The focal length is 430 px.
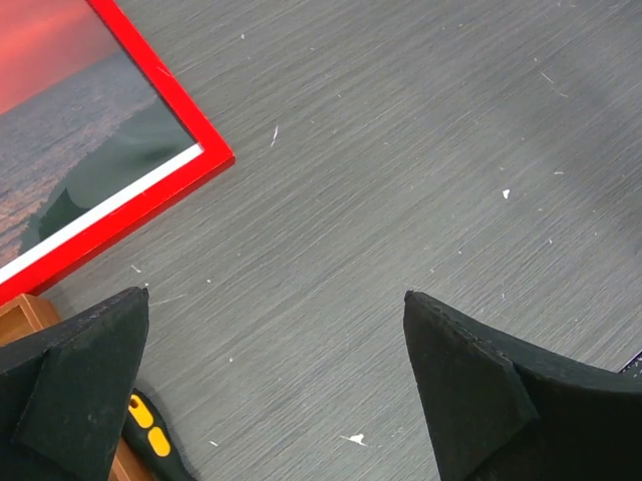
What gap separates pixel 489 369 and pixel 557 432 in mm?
21

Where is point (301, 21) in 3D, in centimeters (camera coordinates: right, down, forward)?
(-2.2, -24.1, 47.6)

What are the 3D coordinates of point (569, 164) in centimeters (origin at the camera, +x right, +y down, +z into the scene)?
(25.8, -7.9, 47.5)

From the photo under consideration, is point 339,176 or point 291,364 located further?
point 339,176

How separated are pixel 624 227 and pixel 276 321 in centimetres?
36.5

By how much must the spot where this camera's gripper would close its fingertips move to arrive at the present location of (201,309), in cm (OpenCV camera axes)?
(-9.2, 4.3, 23.2)

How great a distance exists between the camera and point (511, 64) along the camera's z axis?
0.50 m

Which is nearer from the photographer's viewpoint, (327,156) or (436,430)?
(436,430)

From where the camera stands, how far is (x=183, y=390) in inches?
14.21

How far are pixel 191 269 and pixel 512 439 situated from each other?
34.3cm

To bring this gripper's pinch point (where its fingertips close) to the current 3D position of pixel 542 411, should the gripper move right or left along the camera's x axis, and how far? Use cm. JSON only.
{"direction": "right", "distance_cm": 5.2}

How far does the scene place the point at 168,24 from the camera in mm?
451

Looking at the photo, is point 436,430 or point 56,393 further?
point 436,430

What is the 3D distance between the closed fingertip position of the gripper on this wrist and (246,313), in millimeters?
247

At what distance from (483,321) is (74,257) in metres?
0.38

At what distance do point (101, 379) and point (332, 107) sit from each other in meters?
0.39

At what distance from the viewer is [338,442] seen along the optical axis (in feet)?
1.21

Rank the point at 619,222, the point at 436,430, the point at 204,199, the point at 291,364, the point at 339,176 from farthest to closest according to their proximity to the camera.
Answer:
the point at 619,222 → the point at 339,176 → the point at 204,199 → the point at 291,364 → the point at 436,430

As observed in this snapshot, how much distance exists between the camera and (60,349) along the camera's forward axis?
3.34 inches

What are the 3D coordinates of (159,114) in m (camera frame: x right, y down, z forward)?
(-0.157, -0.122, 0.409)

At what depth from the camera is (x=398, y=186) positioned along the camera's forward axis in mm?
440

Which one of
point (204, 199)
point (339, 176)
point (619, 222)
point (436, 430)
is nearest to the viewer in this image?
point (436, 430)

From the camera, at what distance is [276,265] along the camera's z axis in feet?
1.32

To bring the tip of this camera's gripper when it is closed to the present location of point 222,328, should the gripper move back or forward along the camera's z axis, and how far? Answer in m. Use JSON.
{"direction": "forward", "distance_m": 0.231}

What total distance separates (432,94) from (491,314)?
0.770ft

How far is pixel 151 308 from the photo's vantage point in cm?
37.5

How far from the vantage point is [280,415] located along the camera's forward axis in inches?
14.49
